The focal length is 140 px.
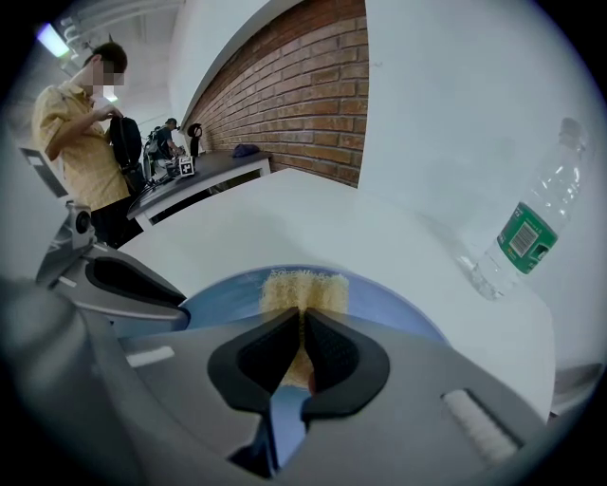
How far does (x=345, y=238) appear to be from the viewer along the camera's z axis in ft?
0.660

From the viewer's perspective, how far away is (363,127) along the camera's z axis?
0.373 metres

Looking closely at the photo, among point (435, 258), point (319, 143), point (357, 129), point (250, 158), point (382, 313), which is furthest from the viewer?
point (250, 158)

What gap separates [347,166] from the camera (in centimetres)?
49.7

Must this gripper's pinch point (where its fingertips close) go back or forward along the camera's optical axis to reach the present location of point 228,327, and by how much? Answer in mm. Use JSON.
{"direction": "back", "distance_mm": 40}

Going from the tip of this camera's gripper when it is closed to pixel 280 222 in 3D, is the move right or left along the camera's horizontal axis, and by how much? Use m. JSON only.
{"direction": "left", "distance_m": 0.032}

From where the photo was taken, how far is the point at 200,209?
0.284 meters

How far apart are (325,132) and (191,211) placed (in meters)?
0.527

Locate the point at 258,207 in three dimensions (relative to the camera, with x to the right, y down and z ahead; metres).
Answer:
(-0.090, -0.061, 0.277)

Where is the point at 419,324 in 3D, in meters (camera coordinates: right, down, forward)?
(0.090, 0.067, 0.082)

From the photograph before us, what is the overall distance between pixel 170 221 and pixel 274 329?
353mm

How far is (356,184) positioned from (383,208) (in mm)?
305

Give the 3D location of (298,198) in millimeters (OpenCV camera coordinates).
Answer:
(-10, -82, 294)

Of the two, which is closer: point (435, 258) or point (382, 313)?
point (382, 313)

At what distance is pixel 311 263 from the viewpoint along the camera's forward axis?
174 mm

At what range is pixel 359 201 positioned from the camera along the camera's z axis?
273mm

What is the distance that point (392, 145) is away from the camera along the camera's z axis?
0.690 feet

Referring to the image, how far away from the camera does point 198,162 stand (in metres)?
0.871

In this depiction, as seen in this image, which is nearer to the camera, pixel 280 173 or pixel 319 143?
pixel 280 173

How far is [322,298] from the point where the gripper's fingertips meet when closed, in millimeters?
24

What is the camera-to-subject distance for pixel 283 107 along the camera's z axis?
1.727ft

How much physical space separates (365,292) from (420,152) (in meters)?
0.251

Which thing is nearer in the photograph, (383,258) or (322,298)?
(322,298)

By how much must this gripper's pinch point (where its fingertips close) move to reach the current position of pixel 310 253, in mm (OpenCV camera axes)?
(17, -32, 78)

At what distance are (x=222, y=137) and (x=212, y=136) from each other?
0.353m

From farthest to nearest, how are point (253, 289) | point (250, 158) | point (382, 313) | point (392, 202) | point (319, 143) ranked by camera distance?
point (250, 158)
point (319, 143)
point (392, 202)
point (253, 289)
point (382, 313)

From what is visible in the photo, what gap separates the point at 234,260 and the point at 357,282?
0.507 ft
